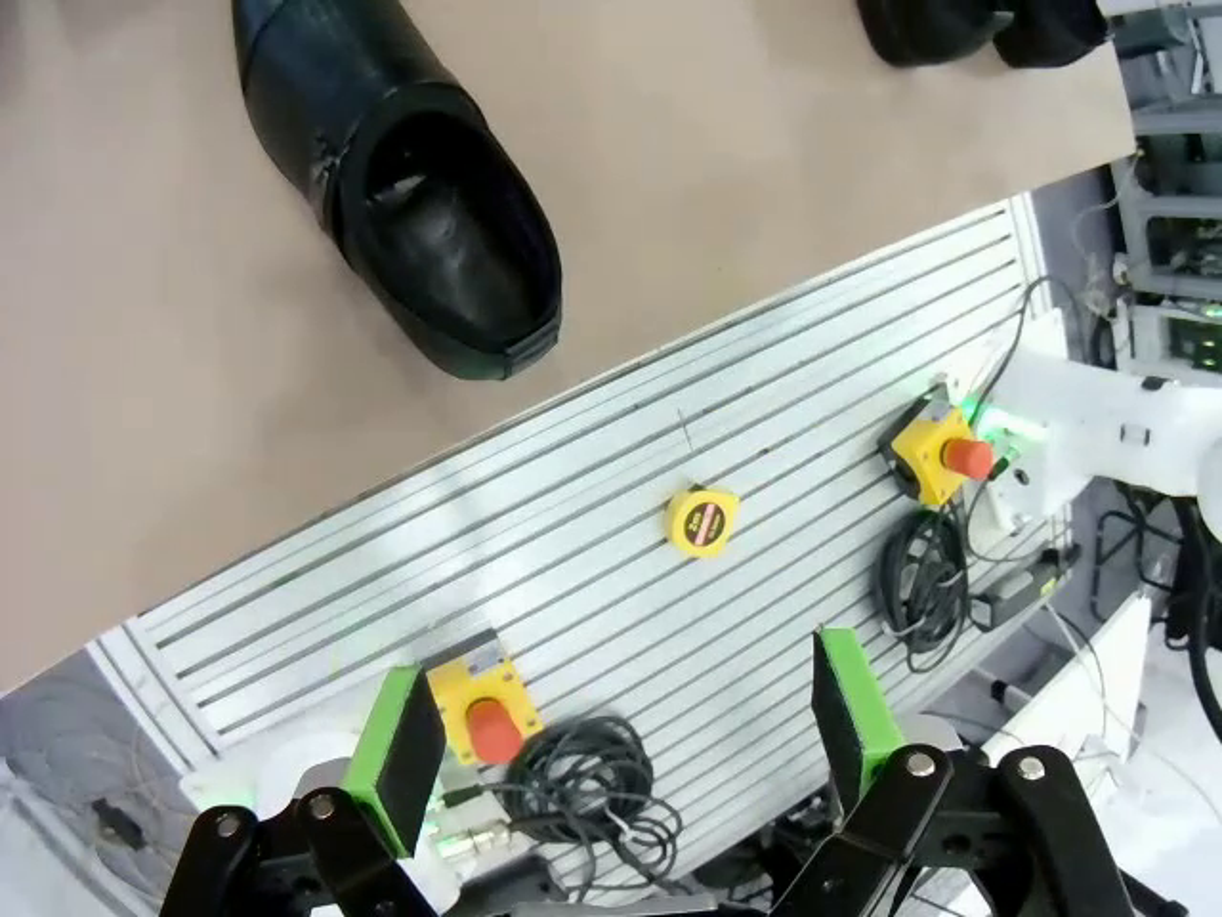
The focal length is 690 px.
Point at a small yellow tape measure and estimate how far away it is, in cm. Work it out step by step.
Pixel: (701, 514)
Endpoints: (689, 553), (708, 489)
Apparent size = sqrt((708 - 689)**2 + (553 - 489)**2) = 67 px
Physical size ~ 5.7 cm
Distance from the camera = focal length * physical size / apparent size = 690 * 5.7 / 67 = 58.7 cm
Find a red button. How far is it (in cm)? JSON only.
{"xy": [489, 725], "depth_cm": 51.6}
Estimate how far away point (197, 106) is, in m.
0.30
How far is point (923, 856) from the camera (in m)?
0.09
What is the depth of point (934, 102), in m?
0.50
